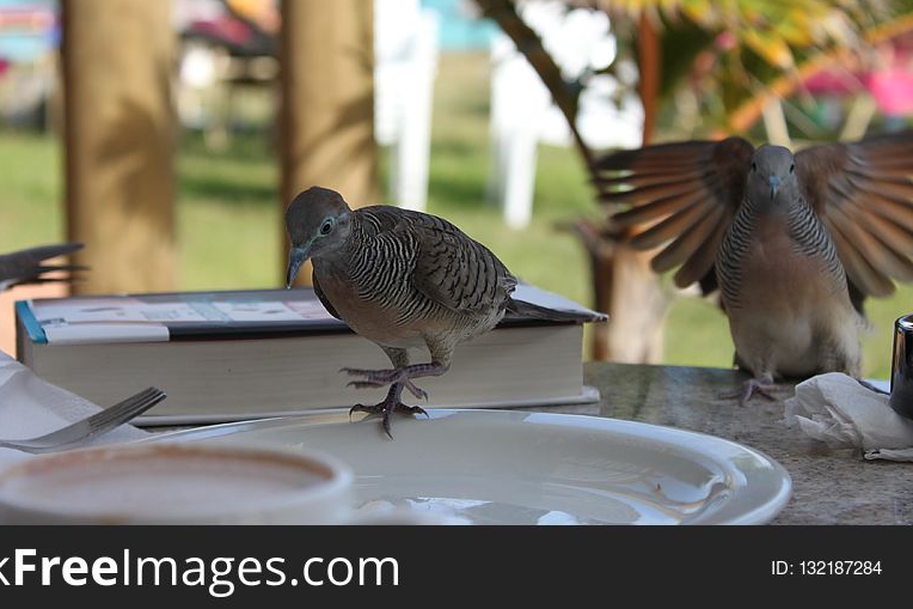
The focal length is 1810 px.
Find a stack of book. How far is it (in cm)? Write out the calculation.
Pixel: (274, 357)
Edges: (20, 347), (580, 366)
Apparent size = sqrt((580 - 20)^2 + (366 - 347)^2) = 560 px
True size ≈ 23.1 cm
Distance from the camera = focal length * true size / apparent size = 1810 * 23.1 / 560 = 74.7 cm
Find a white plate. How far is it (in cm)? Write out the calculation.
Pixel: (535, 467)
Edges: (163, 438), (789, 491)
Apparent size = sqrt((789 - 163)^2 + (491 - 438)^2) = 628 px
True size ≈ 22.0 cm
Distance from the camera = focal length * true size / apparent size = 1810 * 22.0 / 628 = 63.4 cm
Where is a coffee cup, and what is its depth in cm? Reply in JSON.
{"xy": [172, 486], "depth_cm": 47.4}
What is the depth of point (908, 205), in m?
0.85
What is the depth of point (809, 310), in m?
0.82
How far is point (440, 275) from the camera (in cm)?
70.8
